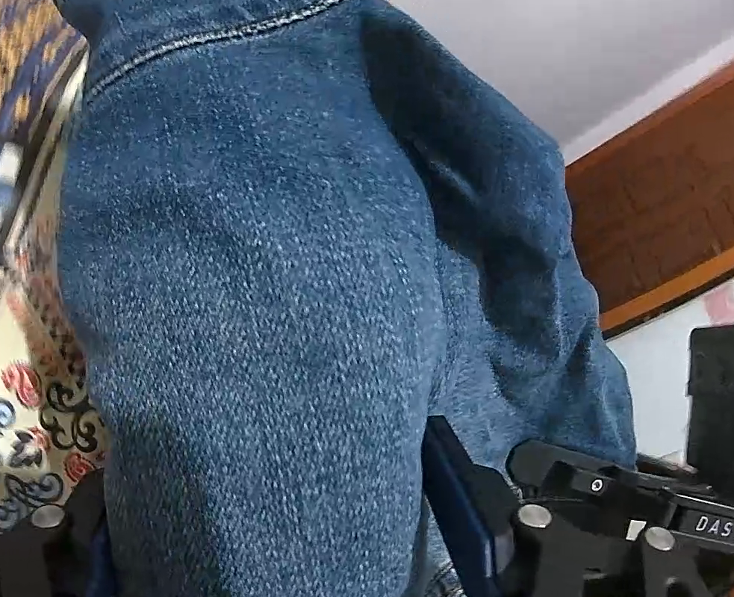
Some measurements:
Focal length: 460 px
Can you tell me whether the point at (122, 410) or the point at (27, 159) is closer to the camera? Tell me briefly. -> The closer one is the point at (122, 410).
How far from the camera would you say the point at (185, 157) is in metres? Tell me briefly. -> That's 0.082 meters.
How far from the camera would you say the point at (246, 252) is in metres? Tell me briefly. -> About 0.079 meters from the camera.
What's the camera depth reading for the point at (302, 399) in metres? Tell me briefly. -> 0.076 meters from the camera.
